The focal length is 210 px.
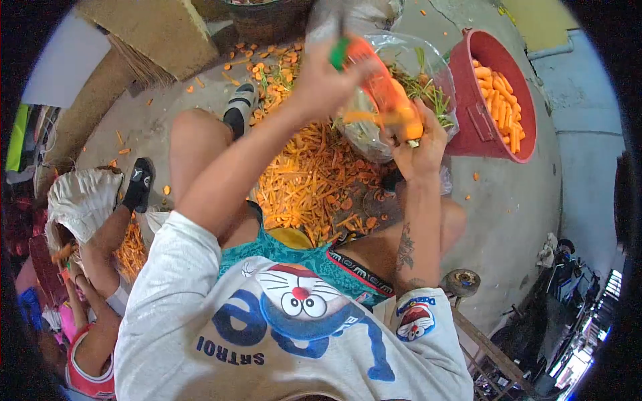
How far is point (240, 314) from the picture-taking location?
195mm

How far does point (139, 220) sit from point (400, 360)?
1147 mm

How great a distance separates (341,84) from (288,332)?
297 mm

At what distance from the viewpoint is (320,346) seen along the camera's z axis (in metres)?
0.207

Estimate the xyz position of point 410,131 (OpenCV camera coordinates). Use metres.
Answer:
(0.123, -0.096, 0.243)

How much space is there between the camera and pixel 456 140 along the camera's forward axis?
33.12 inches

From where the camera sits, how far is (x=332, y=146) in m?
0.792

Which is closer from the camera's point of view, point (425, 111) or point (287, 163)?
point (425, 111)

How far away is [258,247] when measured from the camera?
417mm

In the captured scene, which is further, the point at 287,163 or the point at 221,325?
the point at 287,163

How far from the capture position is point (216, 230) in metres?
0.269

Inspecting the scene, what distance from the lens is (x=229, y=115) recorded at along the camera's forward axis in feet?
2.177

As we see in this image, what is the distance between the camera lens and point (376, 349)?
0.197 meters

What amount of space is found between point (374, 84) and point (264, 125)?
0.147 m

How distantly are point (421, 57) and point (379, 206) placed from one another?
63.5 cm

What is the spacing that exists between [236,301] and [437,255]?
32.6 cm

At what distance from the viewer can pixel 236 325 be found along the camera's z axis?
17.9 cm

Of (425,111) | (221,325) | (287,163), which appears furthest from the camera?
(287,163)

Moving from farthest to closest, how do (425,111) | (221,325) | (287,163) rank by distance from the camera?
(287,163) > (425,111) > (221,325)

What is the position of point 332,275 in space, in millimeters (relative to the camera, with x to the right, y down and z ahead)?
(33, 161, 439)

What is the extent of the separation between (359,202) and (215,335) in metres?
0.791

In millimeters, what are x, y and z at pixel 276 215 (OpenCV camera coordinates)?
(-171, 48, 832)
